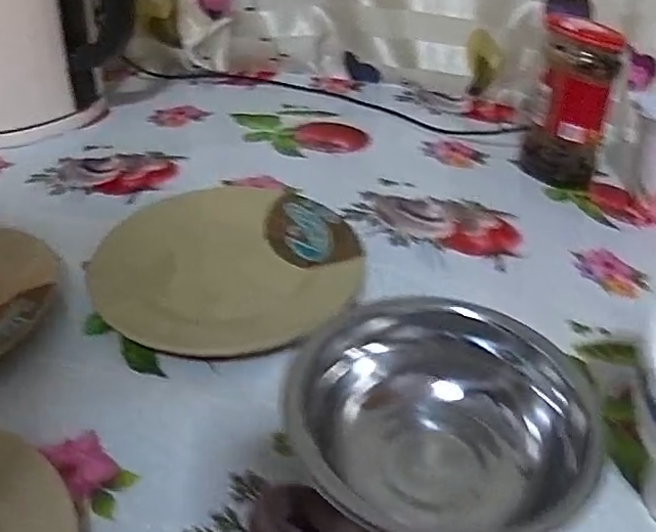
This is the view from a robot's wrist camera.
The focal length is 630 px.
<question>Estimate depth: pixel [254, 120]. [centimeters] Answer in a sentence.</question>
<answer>Seen from the camera, pixel [254, 120] lies at a depth of 54.6 cm.</answer>
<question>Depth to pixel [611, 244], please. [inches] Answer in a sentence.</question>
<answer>In this image, the depth of pixel [611, 244] is roughly 16.6 in.</answer>
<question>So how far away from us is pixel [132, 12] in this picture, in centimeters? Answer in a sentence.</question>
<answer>Relative to the camera, pixel [132, 12] sits at a depth of 47.8 cm.</answer>
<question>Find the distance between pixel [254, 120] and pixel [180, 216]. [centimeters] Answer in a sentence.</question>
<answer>The distance separating pixel [254, 120] and pixel [180, 216] is roughly 20.3 cm.</answer>
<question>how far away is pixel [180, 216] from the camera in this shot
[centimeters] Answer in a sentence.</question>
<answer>From the lens, pixel [180, 216] is about 37.2 cm away.</answer>
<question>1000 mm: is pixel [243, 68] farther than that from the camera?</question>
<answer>Nope</answer>
